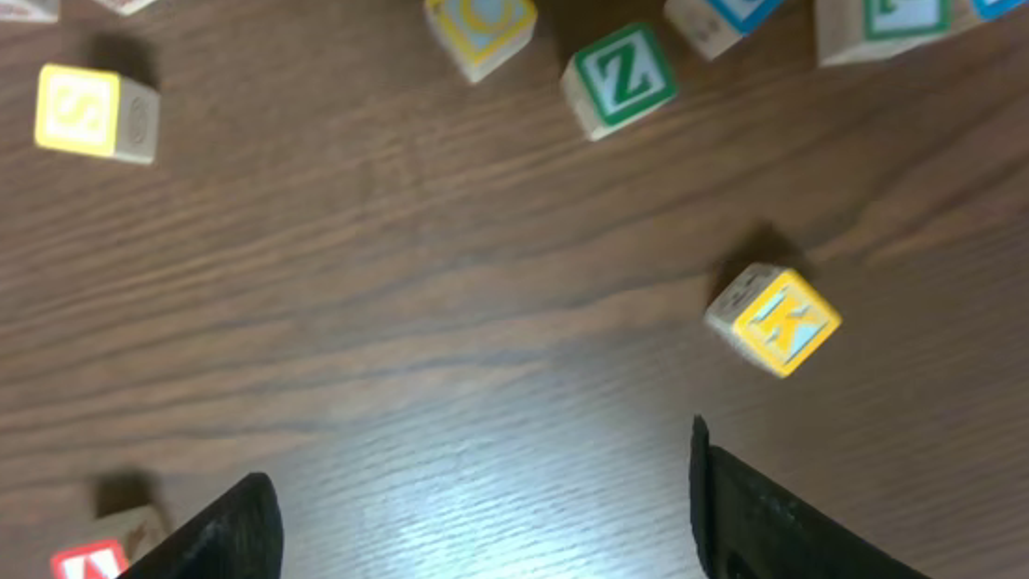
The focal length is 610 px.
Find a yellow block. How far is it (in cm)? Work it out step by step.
Pixel: (79, 92)
Opposite edges: (74, 152), (82, 69)
Size in pixels = √((82 - 74)² + (152 - 69)²) = 83 px
True size ≈ 3.1 cm
Distance = focal length × true size / size in pixels = 610 × 3.1 / 83 = 22.8 cm
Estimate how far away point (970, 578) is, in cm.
26.6
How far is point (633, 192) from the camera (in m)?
0.252
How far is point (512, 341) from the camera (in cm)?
25.9
